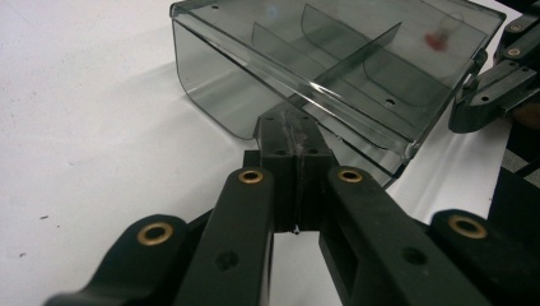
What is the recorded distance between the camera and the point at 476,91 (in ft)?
0.474

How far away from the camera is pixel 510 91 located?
0.139 meters

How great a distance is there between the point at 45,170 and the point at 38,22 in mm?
119

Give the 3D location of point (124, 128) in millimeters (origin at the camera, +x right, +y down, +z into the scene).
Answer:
(-75, -13, 141)

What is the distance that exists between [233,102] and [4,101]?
4.47 inches

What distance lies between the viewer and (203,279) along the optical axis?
4.7 cm

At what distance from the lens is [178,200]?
124 millimetres

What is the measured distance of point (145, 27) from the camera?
0.646 feet

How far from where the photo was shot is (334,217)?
0.075 m

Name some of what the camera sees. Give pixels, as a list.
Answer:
- box [331, 63]

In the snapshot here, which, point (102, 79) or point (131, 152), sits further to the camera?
point (102, 79)

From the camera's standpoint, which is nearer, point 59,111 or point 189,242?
point 189,242

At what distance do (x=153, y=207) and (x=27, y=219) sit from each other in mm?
46

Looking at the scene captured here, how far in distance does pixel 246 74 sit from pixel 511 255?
102 mm

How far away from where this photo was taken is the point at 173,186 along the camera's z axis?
0.128 meters

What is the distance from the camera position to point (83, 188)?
0.389 ft

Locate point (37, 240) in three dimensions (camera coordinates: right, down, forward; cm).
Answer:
(-8.8, 3.3, 10.3)

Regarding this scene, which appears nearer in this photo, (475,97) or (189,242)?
(189,242)
